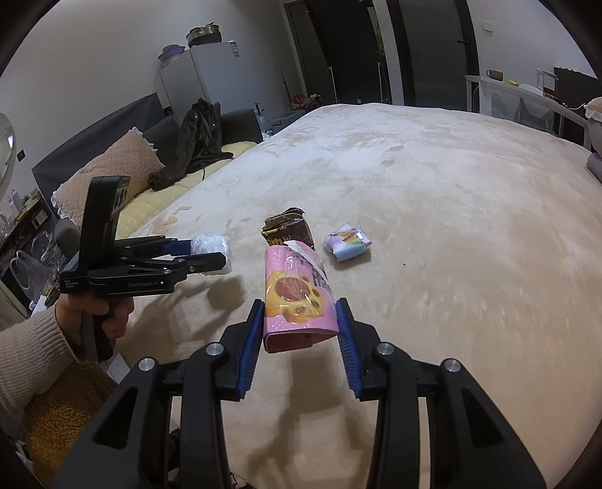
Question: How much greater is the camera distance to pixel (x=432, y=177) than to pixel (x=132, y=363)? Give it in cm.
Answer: Close to 16.1 cm.

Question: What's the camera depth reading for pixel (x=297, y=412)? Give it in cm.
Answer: Maybe 16.1 cm.

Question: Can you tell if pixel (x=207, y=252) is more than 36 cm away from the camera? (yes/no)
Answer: no

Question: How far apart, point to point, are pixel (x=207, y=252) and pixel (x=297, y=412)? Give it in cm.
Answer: Looks like 18.1 cm.

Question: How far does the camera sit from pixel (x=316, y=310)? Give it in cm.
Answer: Maybe 11.1 cm.

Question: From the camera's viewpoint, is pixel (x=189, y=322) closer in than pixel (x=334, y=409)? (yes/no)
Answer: no

